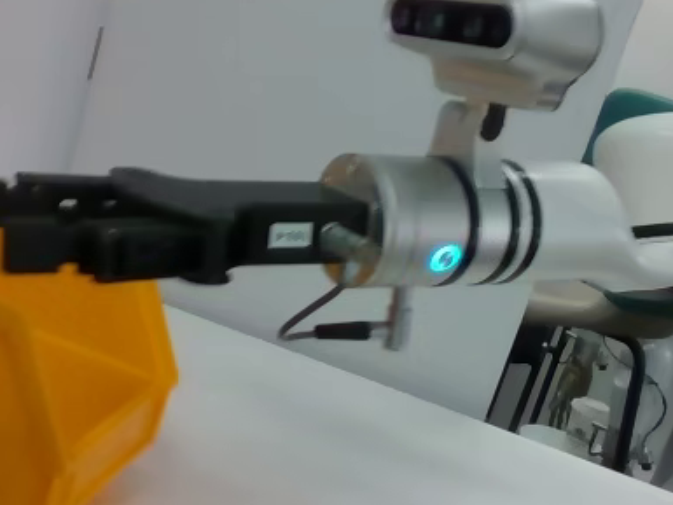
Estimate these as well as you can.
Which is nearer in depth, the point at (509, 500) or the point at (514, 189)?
point at (514, 189)
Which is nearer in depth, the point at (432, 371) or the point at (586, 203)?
point at (586, 203)
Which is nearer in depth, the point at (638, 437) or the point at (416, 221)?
point at (416, 221)
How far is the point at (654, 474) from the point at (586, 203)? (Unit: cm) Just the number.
170.1
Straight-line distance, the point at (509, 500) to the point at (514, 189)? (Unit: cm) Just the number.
30.1
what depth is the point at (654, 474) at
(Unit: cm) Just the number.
207.4
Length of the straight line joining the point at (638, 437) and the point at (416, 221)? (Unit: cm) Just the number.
154.1
